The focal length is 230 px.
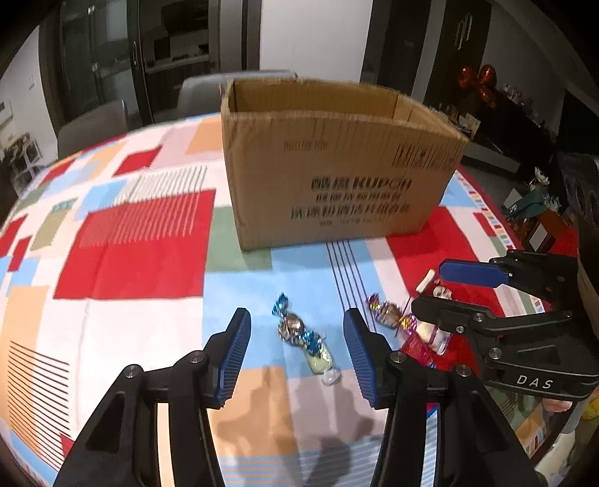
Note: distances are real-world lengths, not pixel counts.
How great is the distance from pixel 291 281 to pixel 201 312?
0.096 m

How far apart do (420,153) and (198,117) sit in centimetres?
58.2

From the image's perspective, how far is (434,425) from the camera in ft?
0.473

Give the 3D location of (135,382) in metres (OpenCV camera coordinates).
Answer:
(-0.056, 0.045, 0.057)

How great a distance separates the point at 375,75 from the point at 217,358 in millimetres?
3808

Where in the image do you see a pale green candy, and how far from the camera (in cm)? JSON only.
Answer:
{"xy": [319, 360], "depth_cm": 18.2}

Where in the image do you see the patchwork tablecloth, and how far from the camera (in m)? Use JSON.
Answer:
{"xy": [131, 244], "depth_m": 0.246}

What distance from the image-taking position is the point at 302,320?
0.685ft

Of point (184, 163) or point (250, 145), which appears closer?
point (250, 145)

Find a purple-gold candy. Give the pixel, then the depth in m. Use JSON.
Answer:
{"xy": [389, 312], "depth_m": 0.201}

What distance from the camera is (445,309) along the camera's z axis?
0.113 meters

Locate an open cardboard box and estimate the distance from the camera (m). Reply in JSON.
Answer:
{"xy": [337, 180], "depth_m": 0.187}

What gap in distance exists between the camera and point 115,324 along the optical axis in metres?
0.183

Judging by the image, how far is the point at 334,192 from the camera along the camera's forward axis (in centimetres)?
19.8

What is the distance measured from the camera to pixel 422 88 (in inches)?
68.06

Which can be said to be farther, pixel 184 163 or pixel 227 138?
pixel 184 163

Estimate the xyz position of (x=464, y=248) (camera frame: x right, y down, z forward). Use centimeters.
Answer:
(25.2, -1.0, 28.1)

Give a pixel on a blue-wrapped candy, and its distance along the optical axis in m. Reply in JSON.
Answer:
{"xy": [292, 326], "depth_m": 0.188}

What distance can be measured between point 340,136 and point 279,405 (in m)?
0.216

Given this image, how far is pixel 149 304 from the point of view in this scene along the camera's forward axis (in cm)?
20.3

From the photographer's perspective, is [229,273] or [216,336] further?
[229,273]

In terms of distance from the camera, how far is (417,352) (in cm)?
17.2
